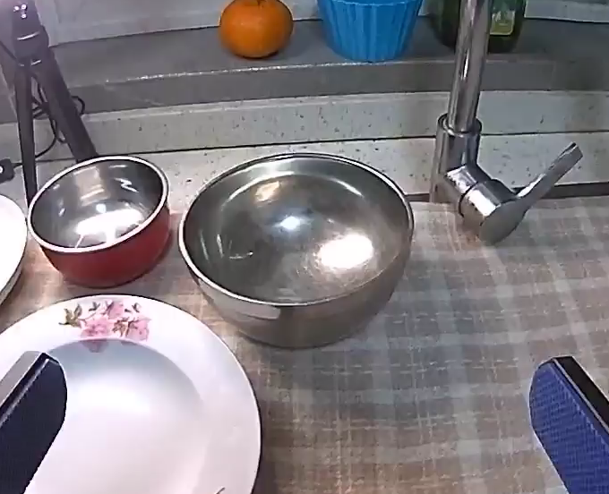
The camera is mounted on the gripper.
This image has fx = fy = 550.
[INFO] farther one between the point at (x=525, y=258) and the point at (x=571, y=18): the point at (x=571, y=18)
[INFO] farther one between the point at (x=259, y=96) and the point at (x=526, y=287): the point at (x=259, y=96)
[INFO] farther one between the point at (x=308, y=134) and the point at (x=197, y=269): the point at (x=308, y=134)
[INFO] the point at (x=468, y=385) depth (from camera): 33.3 centimetres
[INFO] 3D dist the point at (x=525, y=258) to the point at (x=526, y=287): 3.1 centimetres
